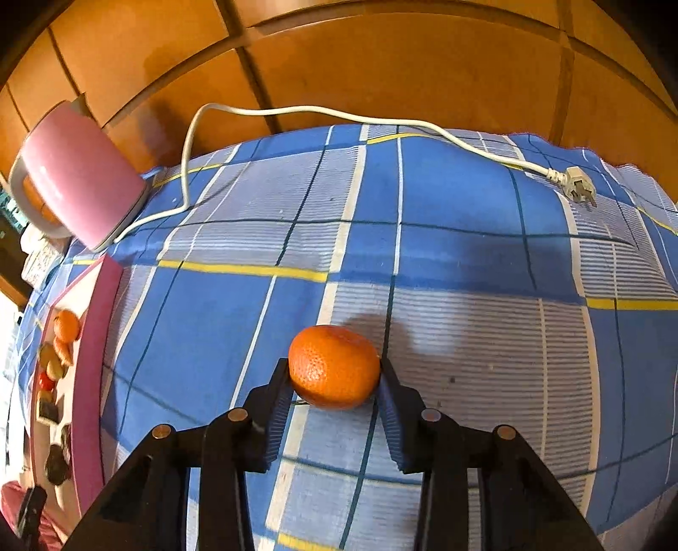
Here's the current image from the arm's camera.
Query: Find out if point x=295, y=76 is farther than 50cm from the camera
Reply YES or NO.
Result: NO
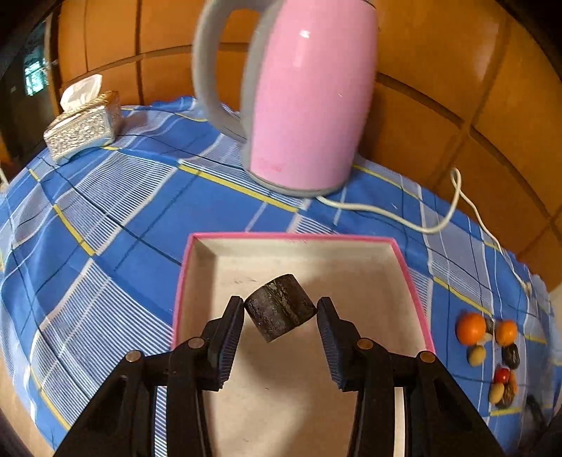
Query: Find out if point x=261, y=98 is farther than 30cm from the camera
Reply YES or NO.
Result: NO
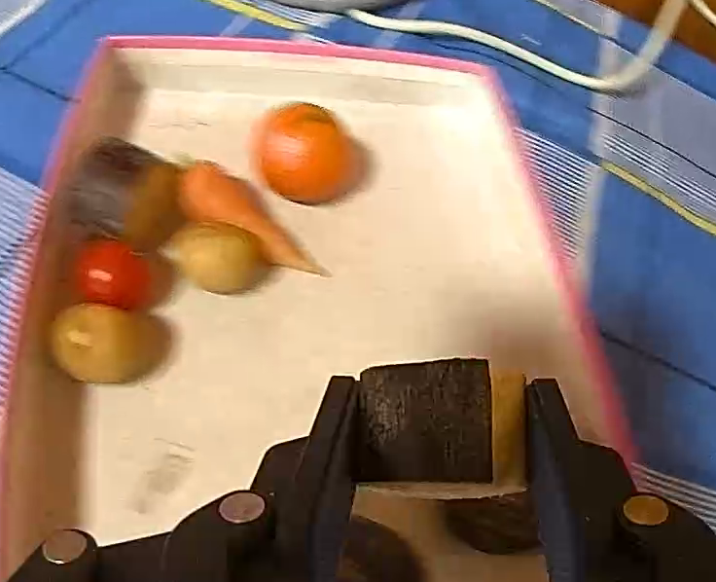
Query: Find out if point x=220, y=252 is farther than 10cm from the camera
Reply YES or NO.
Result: YES
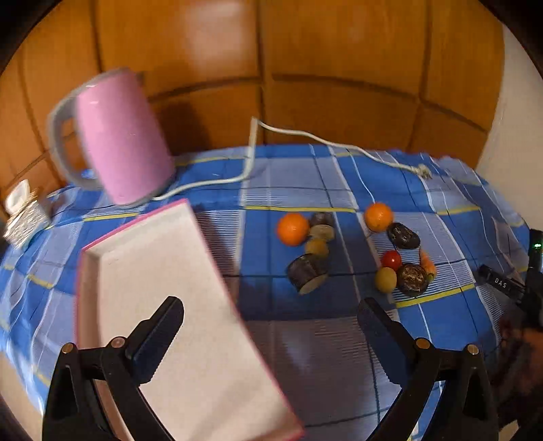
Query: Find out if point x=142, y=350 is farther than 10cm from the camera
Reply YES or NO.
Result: NO
